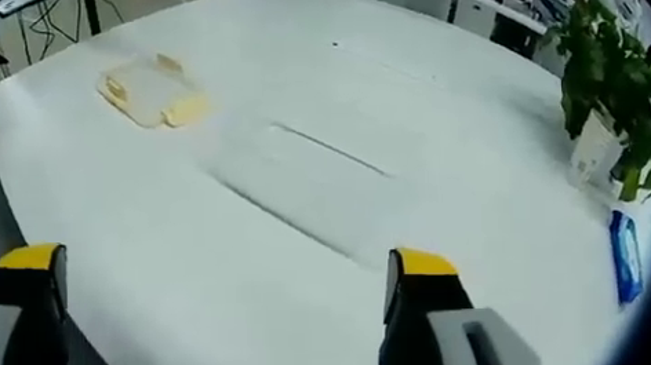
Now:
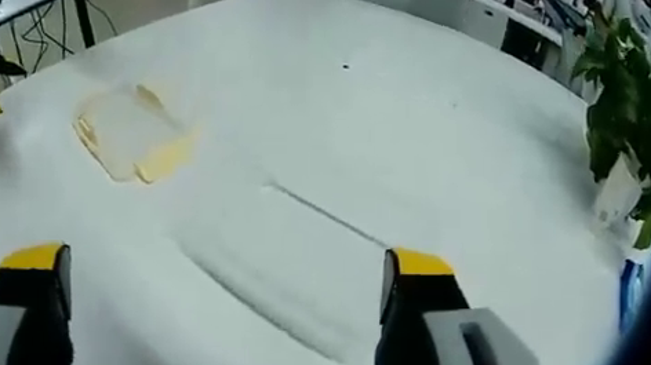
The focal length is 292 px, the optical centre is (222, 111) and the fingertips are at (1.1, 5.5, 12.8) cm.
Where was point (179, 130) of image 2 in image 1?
[194, 90]
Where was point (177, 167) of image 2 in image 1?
[197, 116]
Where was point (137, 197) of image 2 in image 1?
[163, 139]
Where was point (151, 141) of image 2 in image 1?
[175, 96]
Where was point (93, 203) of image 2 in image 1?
[124, 145]
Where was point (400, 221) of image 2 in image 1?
[394, 156]
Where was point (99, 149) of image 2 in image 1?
[128, 103]
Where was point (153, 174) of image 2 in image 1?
[179, 119]
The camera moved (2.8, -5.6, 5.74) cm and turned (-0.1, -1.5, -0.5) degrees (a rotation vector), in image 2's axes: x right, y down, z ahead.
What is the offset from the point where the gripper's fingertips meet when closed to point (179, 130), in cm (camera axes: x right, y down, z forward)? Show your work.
In image 1: (194, 90)
Lens distortion: small
Corrected for the turn = (194, 90) rotated by (0.1, 1.5, 0.5) degrees = (202, 89)
Shift in y = 89 − 130 = -41 px
Pixels from centre = 89 − 111 = -22 px
Depth = (focal length × move down − pixels from centre × move ahead) / shift = (292 × (-5.6) − (-22) × 5.74) / (-41) = (-1635.2 − (-126.28)) / (-41) = -1508.92 / (-41) = 36.8 cm
Right of the camera = (x − centre x) × depth / focal length = (179 − 222) × 36.8 / 292 = -5.4 cm
Down from the camera = (y − centre y) × depth / focal length = (130 − 111) × 36.8 / 292 = 2.4 cm
From the fingertips = (right, down, depth) − fingertips = (-5.4, 2.4, 36.8) − (1.1, 5.5, 12.8) = (-6.5, -3.1, 24.0) cm
Would the fingertips close on that exact spot? no
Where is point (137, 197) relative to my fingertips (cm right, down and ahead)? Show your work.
In image 1: (163, 139)
Lens distortion: too large to triangulate
Depth by eye ≈ 27.5 cm
Right of the camera ≈ -8.6 cm
Down from the camera ≈ 8.6 cm
From the fingertips = (right, down, depth) − fingertips = (-8.6, 8.6, 27.5) − (1.1, 5.5, 12.8) = (-9.7, 3.1, 14.7) cm
Would the fingertips close on that exact spot? no
